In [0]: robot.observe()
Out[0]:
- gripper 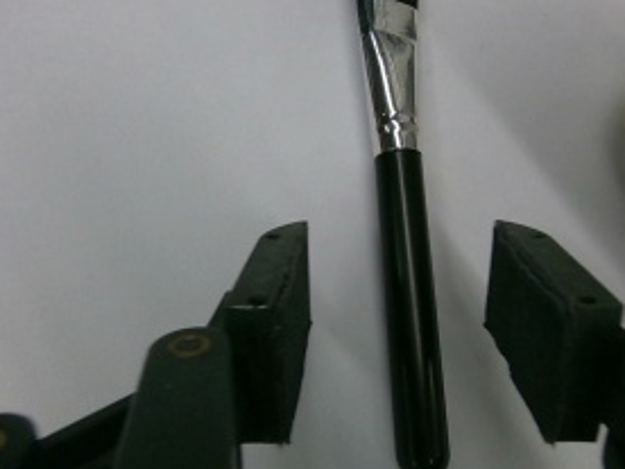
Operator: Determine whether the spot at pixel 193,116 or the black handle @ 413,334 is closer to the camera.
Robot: The black handle @ 413,334
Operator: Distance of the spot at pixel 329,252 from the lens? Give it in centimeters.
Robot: 12.3 centimetres
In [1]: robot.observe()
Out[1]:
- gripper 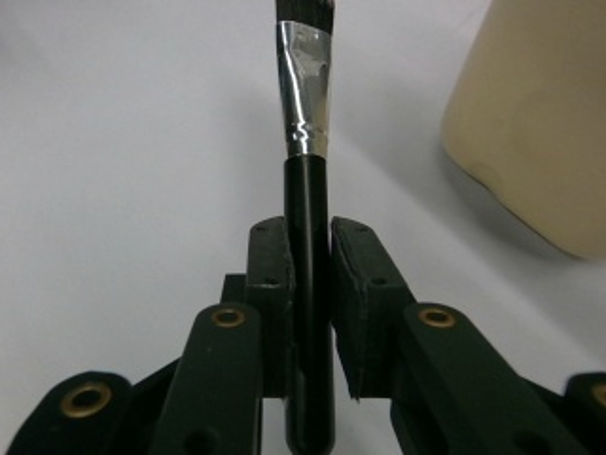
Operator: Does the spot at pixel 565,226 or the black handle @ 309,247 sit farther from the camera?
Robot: The spot at pixel 565,226
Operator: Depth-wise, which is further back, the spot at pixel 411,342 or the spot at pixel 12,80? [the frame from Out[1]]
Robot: The spot at pixel 12,80
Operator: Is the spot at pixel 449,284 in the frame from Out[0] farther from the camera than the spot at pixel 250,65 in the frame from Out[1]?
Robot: No
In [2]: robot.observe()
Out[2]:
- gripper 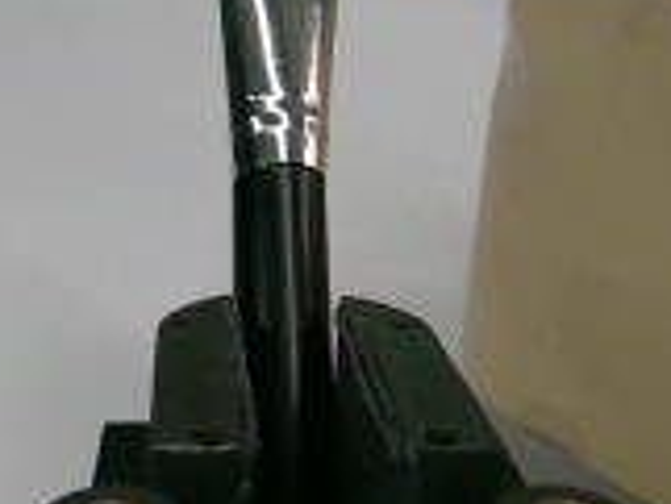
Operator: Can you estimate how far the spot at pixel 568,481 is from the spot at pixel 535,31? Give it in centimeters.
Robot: 9.8 centimetres
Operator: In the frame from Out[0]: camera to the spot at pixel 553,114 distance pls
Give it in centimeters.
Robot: 12.9 centimetres
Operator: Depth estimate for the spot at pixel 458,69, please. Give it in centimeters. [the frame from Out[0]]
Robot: 13.4 centimetres
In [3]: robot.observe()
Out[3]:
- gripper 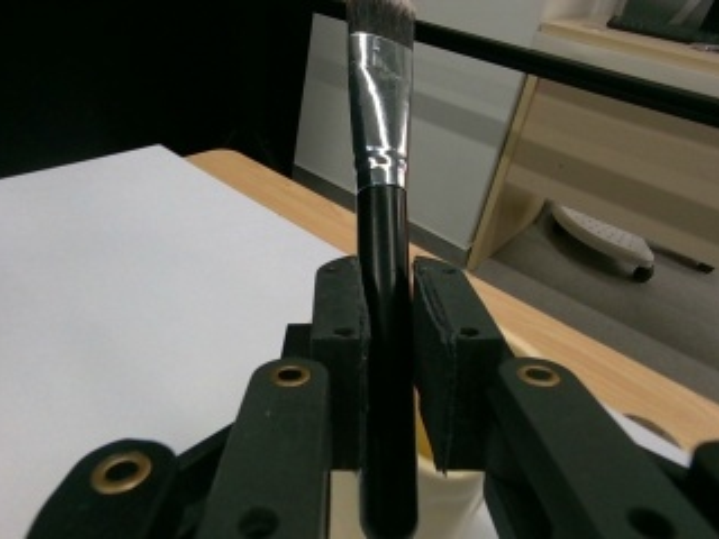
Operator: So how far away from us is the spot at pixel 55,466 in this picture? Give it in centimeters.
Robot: 23.3 centimetres
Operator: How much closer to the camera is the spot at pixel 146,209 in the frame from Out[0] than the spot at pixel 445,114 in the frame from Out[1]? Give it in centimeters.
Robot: 3.7 centimetres
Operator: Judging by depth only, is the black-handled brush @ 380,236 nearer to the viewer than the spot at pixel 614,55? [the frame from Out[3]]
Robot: Yes
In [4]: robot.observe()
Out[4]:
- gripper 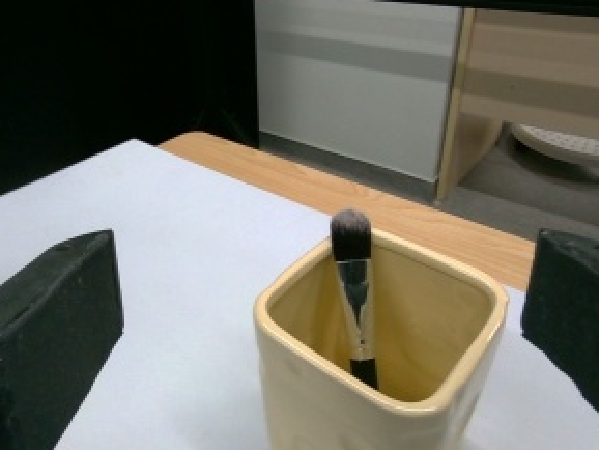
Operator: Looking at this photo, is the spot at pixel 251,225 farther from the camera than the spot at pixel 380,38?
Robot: No
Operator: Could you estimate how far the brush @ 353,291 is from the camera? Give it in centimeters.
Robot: 20.8 centimetres
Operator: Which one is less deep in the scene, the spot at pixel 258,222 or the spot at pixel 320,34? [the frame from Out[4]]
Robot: The spot at pixel 258,222
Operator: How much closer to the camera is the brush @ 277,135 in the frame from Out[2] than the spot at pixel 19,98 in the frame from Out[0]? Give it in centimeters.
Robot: 4.3 centimetres
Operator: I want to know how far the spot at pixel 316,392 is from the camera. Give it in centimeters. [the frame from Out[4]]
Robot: 16.1 centimetres
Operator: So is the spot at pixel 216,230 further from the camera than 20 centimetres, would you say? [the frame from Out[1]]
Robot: No
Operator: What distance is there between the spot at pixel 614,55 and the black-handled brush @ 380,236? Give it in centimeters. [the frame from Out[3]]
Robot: 125.3 centimetres
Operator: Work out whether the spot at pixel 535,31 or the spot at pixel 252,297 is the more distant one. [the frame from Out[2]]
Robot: The spot at pixel 535,31
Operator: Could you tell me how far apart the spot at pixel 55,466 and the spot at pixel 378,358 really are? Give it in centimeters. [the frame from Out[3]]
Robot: 22.7 centimetres
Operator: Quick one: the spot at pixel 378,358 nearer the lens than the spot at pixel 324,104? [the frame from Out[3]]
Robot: Yes
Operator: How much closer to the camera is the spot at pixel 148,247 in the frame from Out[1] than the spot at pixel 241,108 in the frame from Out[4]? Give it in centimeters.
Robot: 145.4 centimetres
